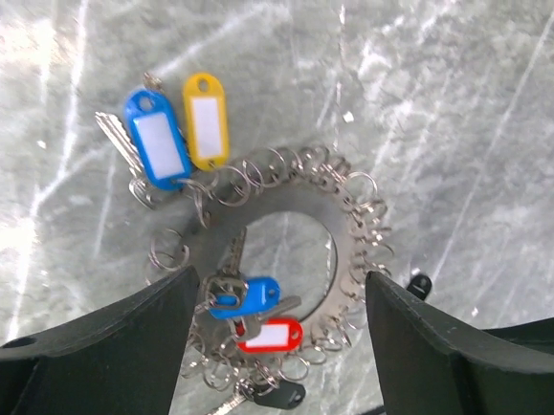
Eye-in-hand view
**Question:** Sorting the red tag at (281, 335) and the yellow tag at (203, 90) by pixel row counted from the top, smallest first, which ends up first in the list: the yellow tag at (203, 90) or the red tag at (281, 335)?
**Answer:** The yellow tag

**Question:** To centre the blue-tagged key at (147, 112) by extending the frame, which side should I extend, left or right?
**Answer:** Left

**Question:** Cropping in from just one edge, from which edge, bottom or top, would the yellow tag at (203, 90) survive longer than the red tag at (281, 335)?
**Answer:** Bottom

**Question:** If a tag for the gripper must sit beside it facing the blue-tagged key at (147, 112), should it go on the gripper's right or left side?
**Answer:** Left

